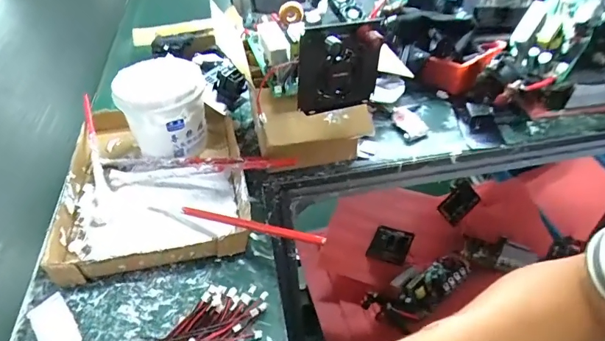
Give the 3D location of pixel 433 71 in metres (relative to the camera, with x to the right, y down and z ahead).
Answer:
(0.213, -0.162, 0.682)

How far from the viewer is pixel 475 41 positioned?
26.82 inches

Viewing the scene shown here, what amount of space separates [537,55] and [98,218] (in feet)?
2.204

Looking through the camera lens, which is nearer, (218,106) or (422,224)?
(218,106)

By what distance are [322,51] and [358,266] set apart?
0.727 m

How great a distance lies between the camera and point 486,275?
2.999ft

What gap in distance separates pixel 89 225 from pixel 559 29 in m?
0.719

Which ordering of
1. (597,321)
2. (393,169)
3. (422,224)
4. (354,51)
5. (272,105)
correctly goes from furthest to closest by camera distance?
1. (422,224)
2. (393,169)
3. (272,105)
4. (354,51)
5. (597,321)

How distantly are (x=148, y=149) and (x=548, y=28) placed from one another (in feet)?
2.022

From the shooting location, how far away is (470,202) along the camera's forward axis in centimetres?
102.2

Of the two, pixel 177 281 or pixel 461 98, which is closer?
pixel 177 281

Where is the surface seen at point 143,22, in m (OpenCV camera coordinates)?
(-0.496, -0.462, 1.289)

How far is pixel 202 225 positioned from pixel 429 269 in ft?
2.038

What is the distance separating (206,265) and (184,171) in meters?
0.153

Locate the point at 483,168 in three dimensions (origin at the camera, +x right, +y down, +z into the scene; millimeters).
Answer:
(282, -3, 654)

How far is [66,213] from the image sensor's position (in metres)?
0.540

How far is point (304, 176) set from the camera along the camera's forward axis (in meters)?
0.601

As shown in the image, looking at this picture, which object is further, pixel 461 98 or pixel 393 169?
pixel 461 98

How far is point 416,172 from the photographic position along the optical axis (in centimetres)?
63.2

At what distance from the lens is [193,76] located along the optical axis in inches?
23.84

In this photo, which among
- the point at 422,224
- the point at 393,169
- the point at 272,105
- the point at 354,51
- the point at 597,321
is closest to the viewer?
the point at 597,321

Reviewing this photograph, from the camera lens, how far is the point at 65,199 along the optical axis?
1.801ft

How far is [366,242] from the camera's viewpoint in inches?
41.62
